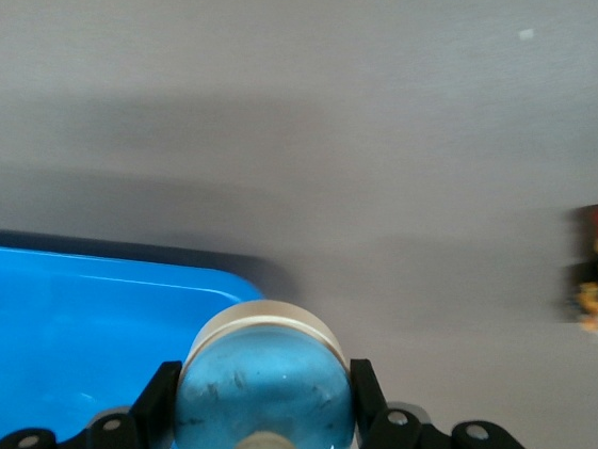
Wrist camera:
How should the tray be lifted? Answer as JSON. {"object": "tray", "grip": "hold it by the rim", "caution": "keep it level in case anything is inside"}
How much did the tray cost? The photo doesn't show what the tray cost, so I can't tell.
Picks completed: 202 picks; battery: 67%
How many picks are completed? 202 picks are completed.
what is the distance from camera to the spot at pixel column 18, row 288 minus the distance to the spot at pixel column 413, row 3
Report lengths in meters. 0.06 metres
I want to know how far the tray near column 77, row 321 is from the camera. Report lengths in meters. 0.28 metres
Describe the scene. A plain grey surface fills most of the view, with part of a shiny blue tray at the lower left. At the bottom is a rounded light-blue part with a pale rim, between black arms with screws. Something small with red and yellow parts is cut off at the right edge.
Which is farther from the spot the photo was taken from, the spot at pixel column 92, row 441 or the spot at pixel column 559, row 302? the spot at pixel column 559, row 302
